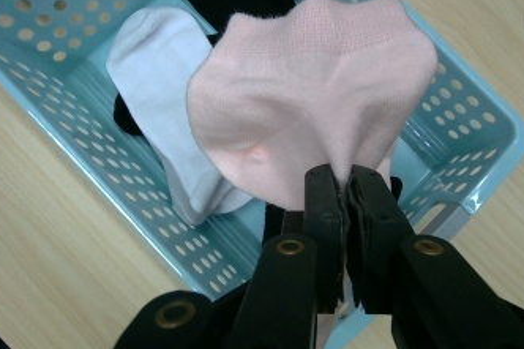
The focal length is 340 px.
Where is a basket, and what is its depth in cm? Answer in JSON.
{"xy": [46, 24], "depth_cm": 23.8}
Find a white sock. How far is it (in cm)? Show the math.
Pixel: (161, 49)
Edges: (136, 11), (232, 209)
Span in pixels = sqrt((232 - 136)^2 + (209 - 11)^2) = 220 px
Physical span: about 17.9 cm
Depth = focal length * physical span / span in pixels = 340 * 17.9 / 220 = 27.7 cm
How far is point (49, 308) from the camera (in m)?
0.267
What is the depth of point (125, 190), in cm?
20.9
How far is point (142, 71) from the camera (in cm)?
27.7
